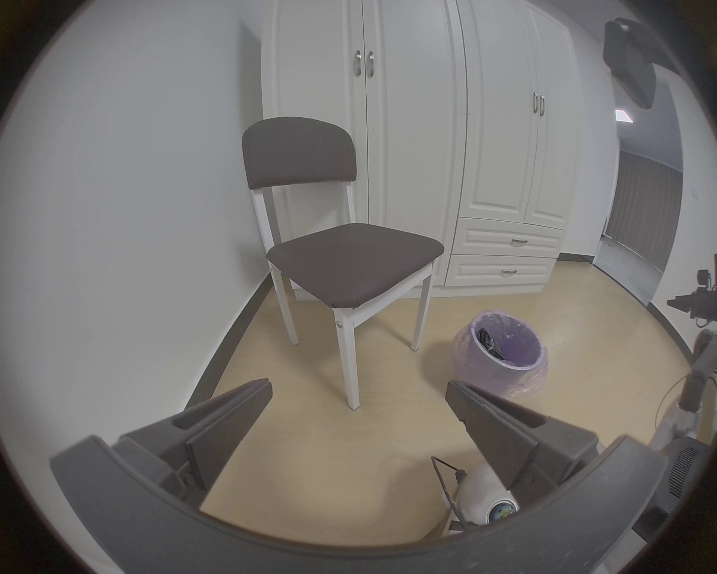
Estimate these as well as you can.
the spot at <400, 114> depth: 56.0 centimetres
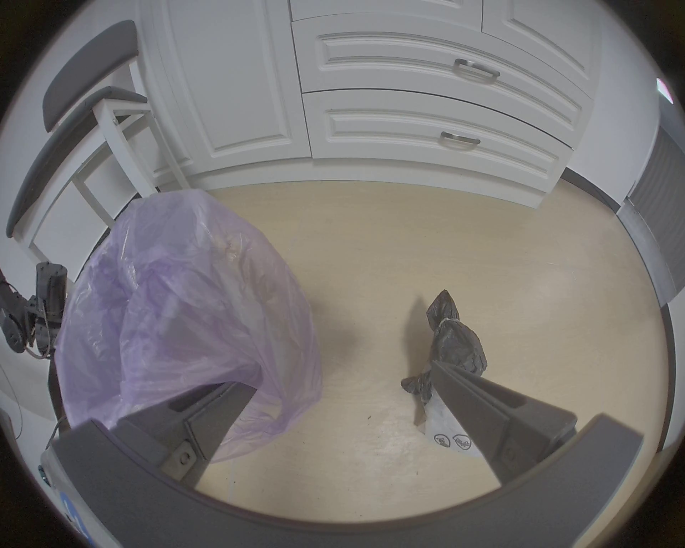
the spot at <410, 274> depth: 34.8 centimetres
